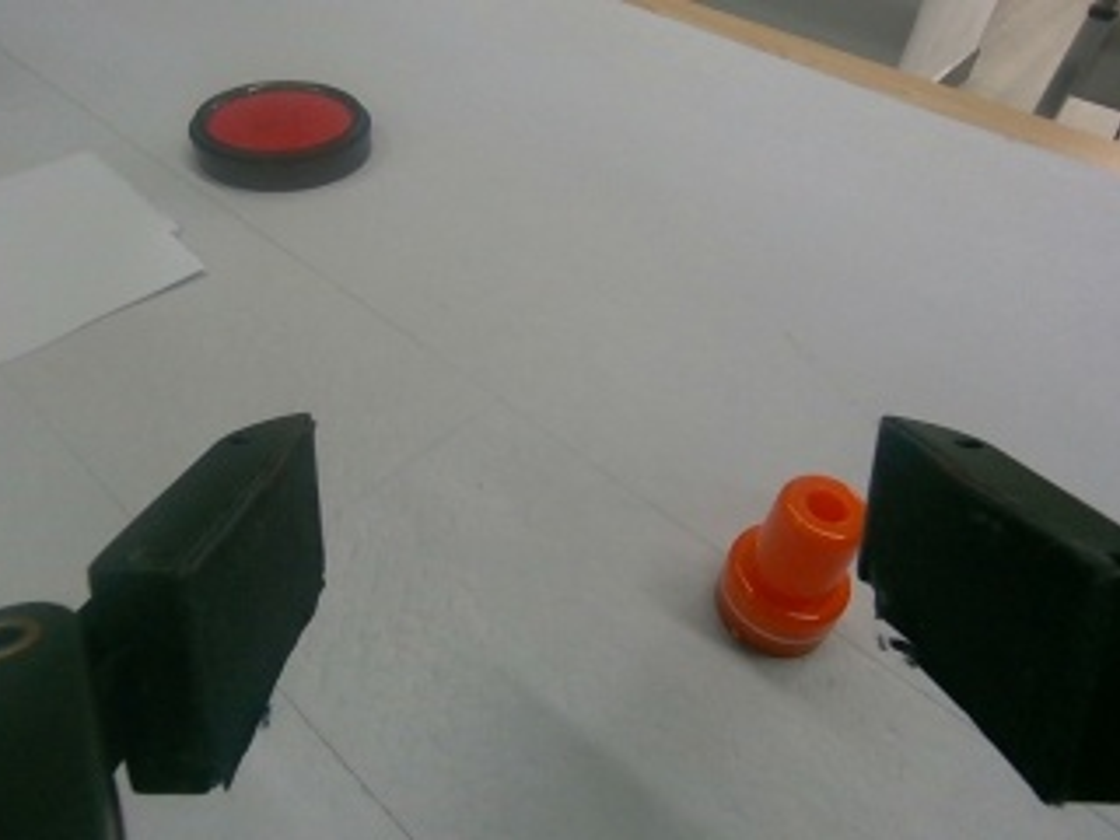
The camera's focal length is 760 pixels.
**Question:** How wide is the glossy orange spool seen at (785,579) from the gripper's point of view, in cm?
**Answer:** About 2.3 cm

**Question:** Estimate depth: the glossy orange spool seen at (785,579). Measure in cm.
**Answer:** About 15.3 cm

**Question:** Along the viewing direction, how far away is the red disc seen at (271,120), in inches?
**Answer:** About 11.7 in

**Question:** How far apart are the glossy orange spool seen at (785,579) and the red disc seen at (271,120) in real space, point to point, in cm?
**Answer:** About 25.8 cm

